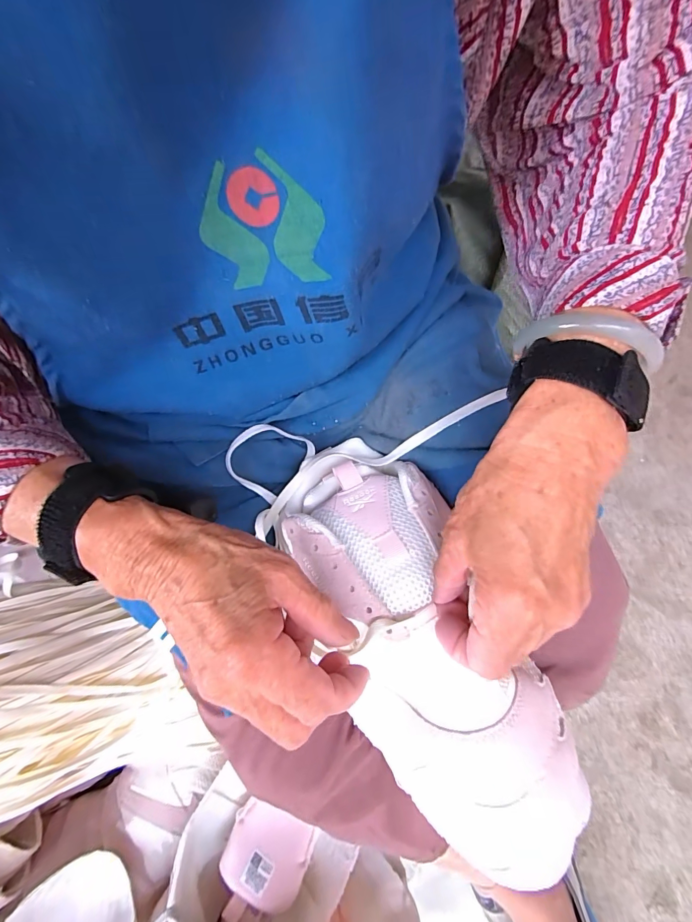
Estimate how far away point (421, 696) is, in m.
0.211
